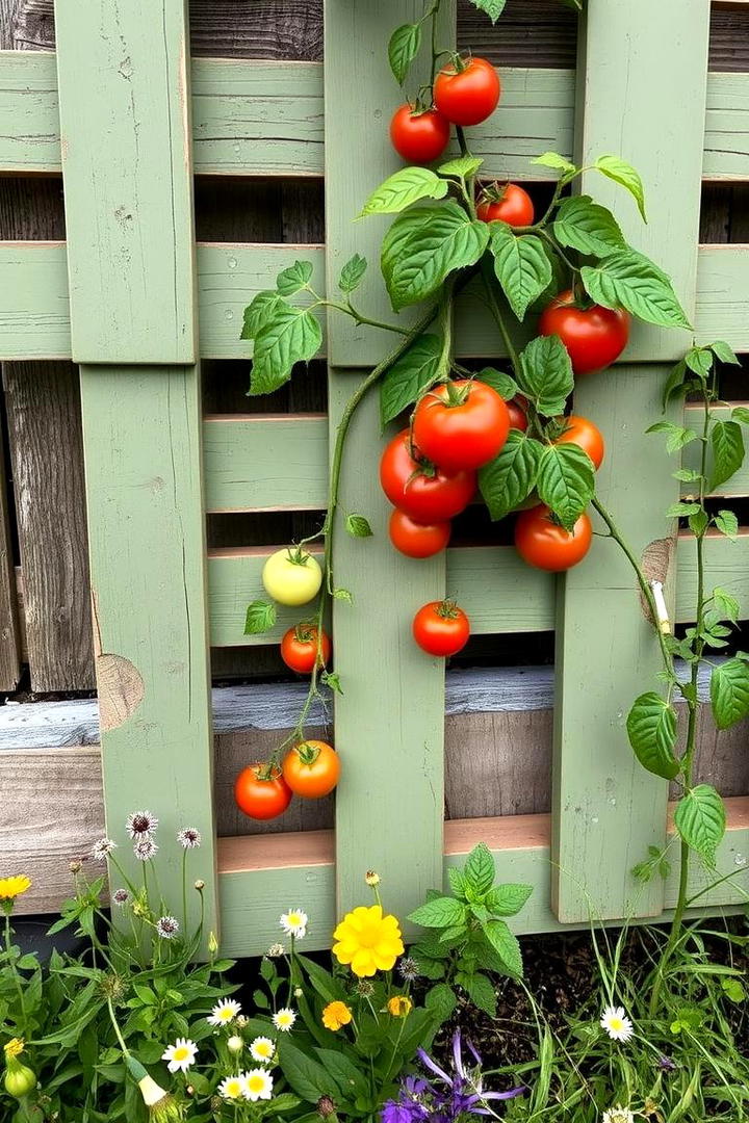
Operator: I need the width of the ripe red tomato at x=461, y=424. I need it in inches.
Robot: approximately 2.5 in
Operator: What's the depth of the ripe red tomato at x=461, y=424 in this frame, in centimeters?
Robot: approximately 77.8 cm
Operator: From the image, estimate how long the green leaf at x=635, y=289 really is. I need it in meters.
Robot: approximately 0.081 m
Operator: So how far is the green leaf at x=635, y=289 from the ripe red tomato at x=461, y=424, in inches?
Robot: approximately 6.4 in
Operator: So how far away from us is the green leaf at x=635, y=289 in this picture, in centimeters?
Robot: approximately 83.0 cm
